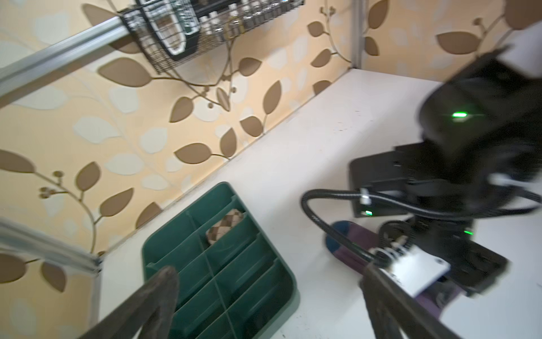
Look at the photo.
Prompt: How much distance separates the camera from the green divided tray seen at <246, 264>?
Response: The camera is 38.4 centimeters from the green divided tray seen at <246, 264>.

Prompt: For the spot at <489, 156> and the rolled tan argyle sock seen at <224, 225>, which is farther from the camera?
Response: The rolled tan argyle sock seen at <224, 225> is farther.

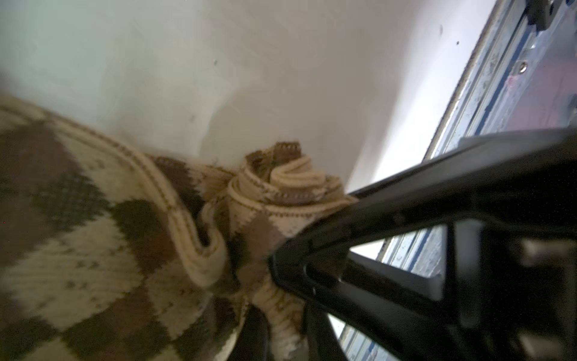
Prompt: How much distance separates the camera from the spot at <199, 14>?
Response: The camera is 5.9 centimeters from the spot at <199, 14>.

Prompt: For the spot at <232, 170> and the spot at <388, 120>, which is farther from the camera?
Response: The spot at <388, 120> is farther.

